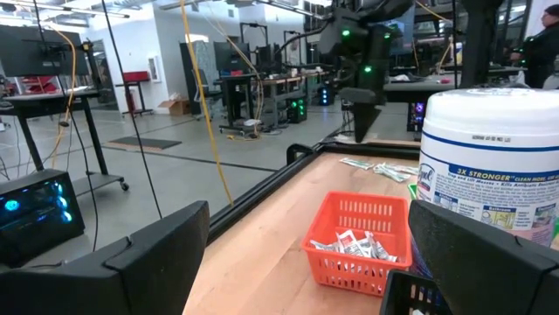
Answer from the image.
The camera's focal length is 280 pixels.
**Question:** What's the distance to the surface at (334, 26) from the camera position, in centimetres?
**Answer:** about 47.7 centimetres

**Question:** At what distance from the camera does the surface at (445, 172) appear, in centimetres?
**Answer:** about 23.2 centimetres

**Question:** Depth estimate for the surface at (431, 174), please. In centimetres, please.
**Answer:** about 24.5 centimetres

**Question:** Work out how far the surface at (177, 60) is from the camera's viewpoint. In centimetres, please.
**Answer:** about 512.5 centimetres

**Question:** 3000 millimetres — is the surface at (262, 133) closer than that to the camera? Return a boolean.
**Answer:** false

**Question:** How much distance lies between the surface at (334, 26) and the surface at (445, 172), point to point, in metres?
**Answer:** about 0.344 metres

